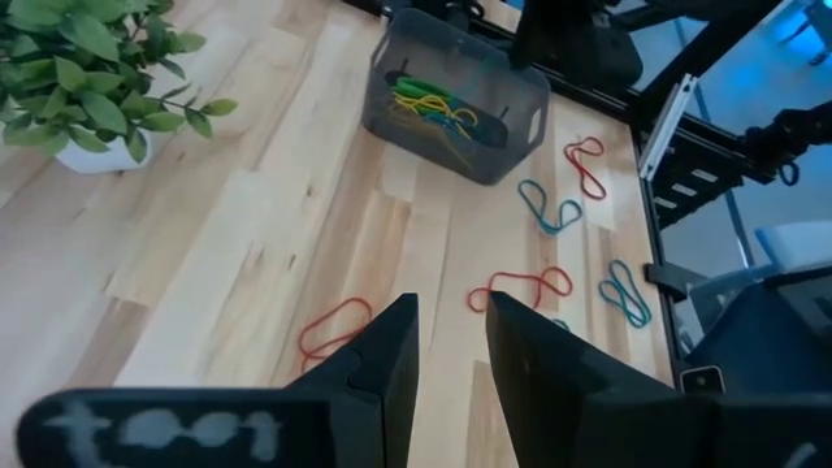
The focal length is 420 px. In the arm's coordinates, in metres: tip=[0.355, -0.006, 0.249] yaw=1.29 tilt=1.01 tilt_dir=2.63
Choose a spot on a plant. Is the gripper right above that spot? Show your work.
Plant: at (82, 46)
Going straight down, the gripper lands at: (313, 455)
Gap right in the picture ≈ -0.181 m
Gap up in the picture ≈ 0.182 m
Picture right, in the arm's axes = (cos(yaw), sin(yaw)) = (cos(1.29), sin(1.29)) = (0.277, 0.961)
Picture up, in the arm's axes = (-sin(yaw), cos(yaw)) = (-0.961, 0.277)
Move = gap right · picture right + gap up · picture up = -0.181 · (0.277, 0.961) + 0.182 · (-0.961, 0.277) = (-0.225, -0.124) m
Target = tip + move = (0.355, -0.006) + (-0.225, -0.124) = (0.130, -0.130) m
Length of the move = √((-0.225)² + (-0.124)²) = 0.257 m
Lined up (within 0.02 m)? 0.257 ≥ 0.02, so no
